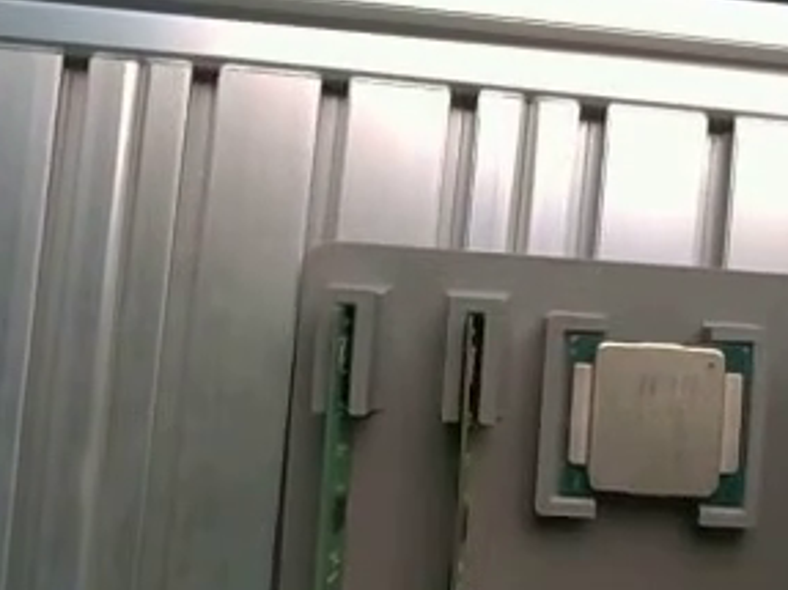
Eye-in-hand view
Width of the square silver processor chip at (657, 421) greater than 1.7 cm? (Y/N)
Y
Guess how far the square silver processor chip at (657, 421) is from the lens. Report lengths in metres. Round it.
The depth of the square silver processor chip at (657, 421) is 0.31 m.
